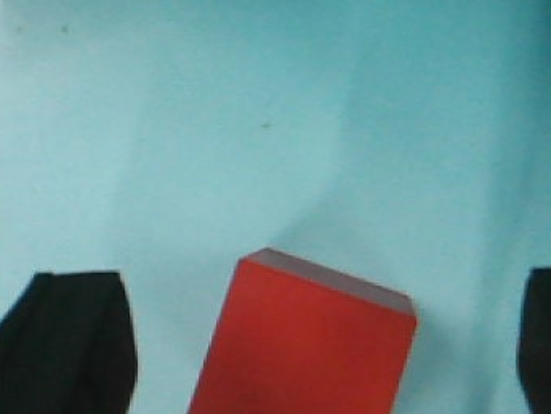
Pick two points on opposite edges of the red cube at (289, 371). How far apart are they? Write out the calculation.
Physical size ≈ 3.7 cm
Opposite edges: (210, 344), (393, 407)
Size in the image = √((393 - 210)² + (407 - 344)²) = 194 px
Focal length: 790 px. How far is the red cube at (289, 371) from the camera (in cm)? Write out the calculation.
Depth = focal length · physical size / size in the image = 790 · 3.7 / 194 = 15.1 cm
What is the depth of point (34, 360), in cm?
9.3
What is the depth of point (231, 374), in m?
0.15
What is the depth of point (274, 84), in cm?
19.5
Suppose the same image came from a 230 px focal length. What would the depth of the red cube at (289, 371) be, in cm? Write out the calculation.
Depth = focal length · physical size / size in the image = 230 · 3.7 / 194 = 4.4 cm
